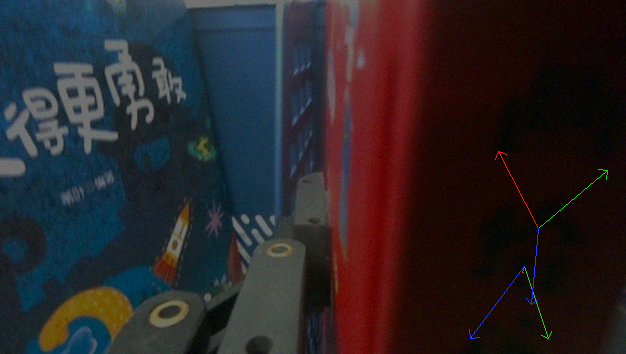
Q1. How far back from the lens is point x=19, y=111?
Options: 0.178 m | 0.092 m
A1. 0.092 m

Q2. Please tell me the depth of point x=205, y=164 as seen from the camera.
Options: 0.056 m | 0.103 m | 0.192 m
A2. 0.192 m

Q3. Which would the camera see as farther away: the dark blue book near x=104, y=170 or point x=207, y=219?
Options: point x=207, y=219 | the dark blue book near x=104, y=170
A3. point x=207, y=219

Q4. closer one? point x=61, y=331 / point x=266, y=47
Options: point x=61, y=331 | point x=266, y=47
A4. point x=61, y=331

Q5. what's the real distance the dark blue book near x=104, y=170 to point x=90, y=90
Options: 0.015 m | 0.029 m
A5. 0.029 m

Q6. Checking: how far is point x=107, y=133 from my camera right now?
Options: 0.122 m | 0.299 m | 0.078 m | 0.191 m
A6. 0.122 m

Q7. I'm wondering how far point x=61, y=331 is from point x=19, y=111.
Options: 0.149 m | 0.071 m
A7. 0.071 m

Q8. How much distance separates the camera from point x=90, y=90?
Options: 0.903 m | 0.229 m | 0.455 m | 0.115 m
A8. 0.115 m

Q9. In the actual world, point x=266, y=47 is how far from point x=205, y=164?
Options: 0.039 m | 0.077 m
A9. 0.077 m

